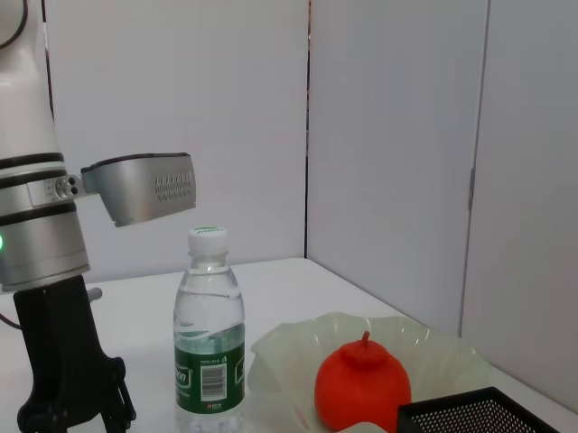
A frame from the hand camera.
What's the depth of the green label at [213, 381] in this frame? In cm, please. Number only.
44.6
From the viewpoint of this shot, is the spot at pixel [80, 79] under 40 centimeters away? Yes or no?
no
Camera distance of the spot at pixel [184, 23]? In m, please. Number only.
0.815
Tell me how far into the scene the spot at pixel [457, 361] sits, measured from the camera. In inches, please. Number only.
20.4
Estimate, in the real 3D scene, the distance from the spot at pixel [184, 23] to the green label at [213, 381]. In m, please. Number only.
0.568
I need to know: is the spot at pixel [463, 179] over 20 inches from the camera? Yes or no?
yes
